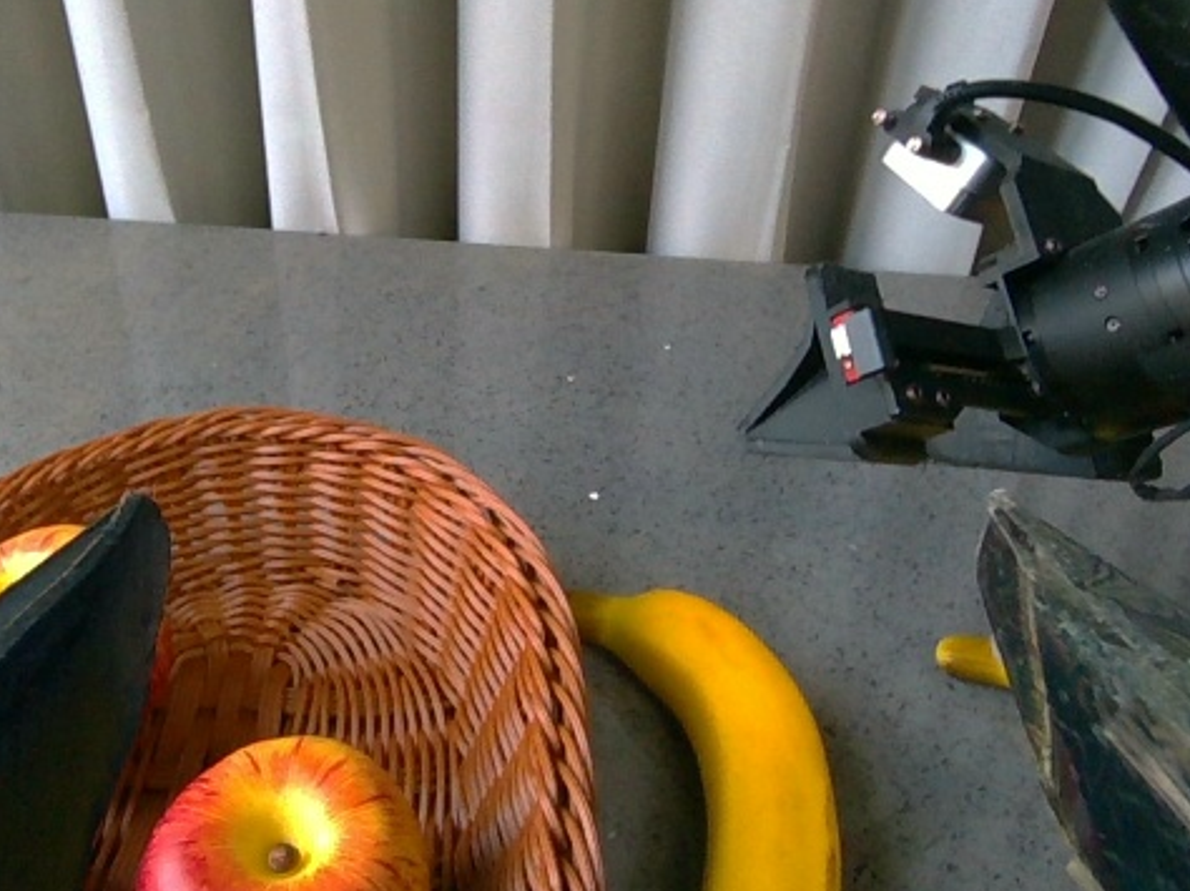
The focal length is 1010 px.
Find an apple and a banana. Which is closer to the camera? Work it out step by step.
Apple: pixel (300, 821), depth ≈ 24.7 cm
Banana: pixel (701, 658), depth ≈ 34.8 cm
Compare the depths: 24.7 < 34.8
Answer: apple
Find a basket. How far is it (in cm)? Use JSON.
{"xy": [365, 601], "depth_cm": 39.0}
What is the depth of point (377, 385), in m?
0.540
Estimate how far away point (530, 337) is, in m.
0.582
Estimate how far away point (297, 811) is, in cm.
24.8
